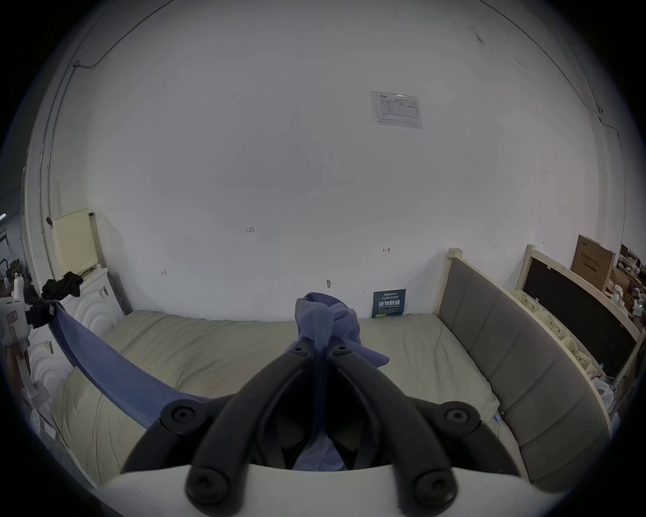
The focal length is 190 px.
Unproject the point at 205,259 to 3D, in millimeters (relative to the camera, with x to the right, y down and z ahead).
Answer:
(-613, 5, 878)

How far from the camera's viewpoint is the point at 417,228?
2.679 feet

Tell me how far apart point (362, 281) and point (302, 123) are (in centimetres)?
77.0

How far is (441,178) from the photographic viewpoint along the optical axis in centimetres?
72.7

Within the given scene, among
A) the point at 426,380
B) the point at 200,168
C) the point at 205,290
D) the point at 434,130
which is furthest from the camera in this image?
the point at 205,290

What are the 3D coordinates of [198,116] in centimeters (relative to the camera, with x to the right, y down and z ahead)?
(-60.0, -68.3, 62.1)

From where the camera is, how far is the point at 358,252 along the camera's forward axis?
2.830ft

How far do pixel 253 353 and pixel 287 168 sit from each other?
79.7cm

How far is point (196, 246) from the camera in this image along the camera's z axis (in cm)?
85.4

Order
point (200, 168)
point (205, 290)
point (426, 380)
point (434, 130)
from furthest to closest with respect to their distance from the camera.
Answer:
1. point (205, 290)
2. point (200, 168)
3. point (434, 130)
4. point (426, 380)

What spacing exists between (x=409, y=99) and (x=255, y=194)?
82.3 cm

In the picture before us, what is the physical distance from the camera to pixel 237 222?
0.812 metres

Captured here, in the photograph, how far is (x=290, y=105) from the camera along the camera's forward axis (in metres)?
0.629

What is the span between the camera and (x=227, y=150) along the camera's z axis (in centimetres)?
69.5

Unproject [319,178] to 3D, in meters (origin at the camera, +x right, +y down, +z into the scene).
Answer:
(-0.015, -0.334, 0.748)

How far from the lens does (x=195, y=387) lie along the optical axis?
1.674 feet

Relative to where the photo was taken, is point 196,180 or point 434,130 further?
point 196,180

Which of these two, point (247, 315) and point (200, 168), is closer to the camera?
point (200, 168)

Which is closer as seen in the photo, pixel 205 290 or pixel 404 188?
pixel 404 188

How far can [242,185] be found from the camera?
0.754 metres

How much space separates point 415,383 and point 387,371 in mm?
118

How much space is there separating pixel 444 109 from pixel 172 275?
172.3 centimetres

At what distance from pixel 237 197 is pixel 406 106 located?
86.7 centimetres
